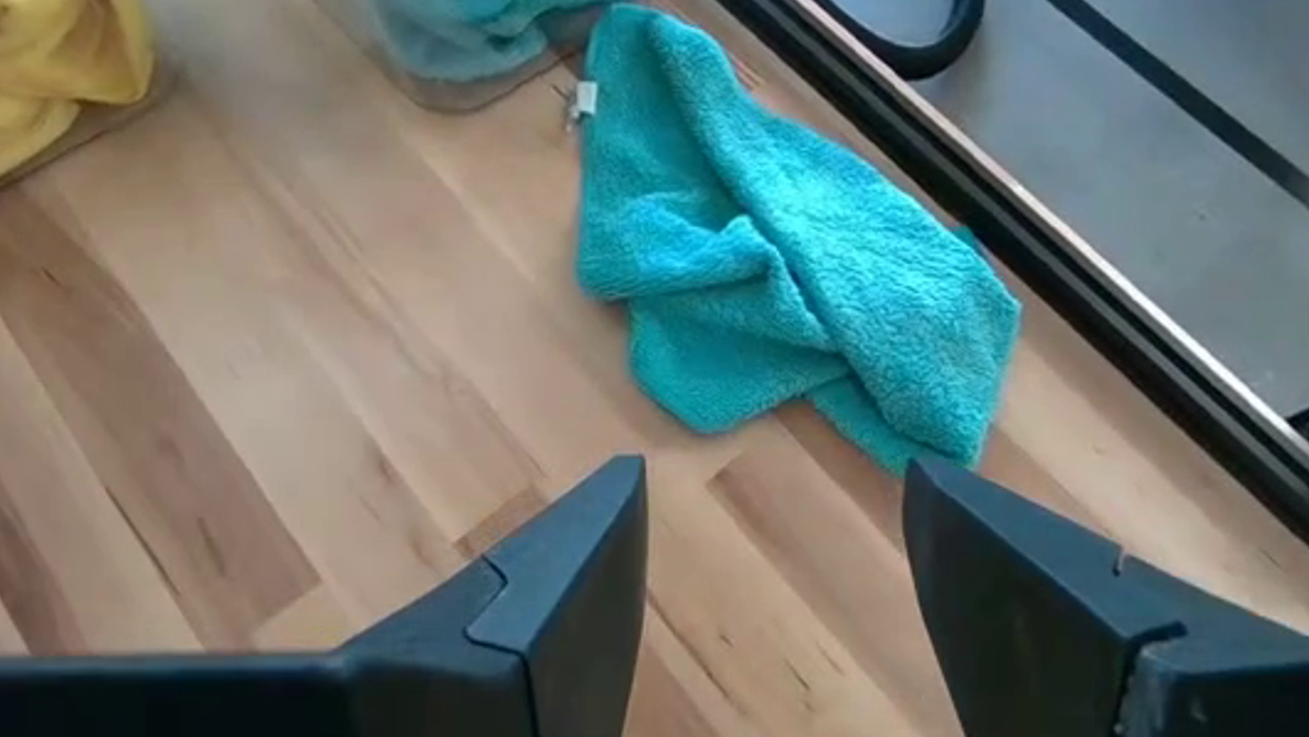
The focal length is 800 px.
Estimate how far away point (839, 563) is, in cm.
32.2
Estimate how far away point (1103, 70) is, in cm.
166.0
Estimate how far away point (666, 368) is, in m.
0.337
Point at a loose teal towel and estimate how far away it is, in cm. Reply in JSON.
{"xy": [790, 289], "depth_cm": 32.8}
